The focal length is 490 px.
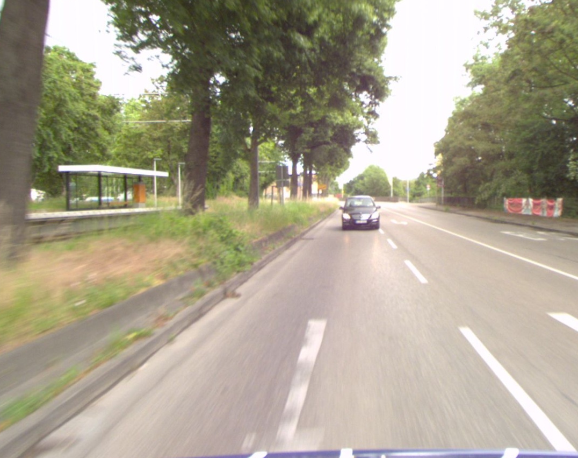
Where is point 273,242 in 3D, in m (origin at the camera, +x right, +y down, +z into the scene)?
(-0.35, 0.42, 15.29)

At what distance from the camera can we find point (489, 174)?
118ft

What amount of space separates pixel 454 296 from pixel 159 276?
458cm

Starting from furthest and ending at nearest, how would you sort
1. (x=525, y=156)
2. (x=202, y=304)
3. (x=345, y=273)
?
(x=525, y=156)
(x=345, y=273)
(x=202, y=304)

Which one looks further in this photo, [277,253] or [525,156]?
[525,156]

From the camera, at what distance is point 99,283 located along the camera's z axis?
6.29 m

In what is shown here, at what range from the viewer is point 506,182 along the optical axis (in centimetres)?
3660

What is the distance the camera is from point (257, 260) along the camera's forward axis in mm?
11051

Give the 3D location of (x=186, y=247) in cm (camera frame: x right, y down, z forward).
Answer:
(-179, 32, 930)

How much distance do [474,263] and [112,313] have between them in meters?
8.21

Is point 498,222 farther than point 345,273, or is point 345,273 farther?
point 498,222

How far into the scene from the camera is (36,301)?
5388mm

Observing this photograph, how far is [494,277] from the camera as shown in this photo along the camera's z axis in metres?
9.15

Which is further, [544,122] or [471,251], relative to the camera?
[544,122]

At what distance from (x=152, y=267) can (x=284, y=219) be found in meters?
11.5

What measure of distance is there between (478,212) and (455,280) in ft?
96.3

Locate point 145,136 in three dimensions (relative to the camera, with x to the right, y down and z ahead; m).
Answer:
(-12.98, -8.72, 47.72)

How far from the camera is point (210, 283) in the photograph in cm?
875

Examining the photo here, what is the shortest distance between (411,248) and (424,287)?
6.35 m

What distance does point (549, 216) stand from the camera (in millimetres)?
25795

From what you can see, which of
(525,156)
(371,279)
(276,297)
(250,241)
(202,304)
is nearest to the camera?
(202,304)

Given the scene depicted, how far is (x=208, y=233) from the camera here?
10.3m

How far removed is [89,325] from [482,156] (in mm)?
39857
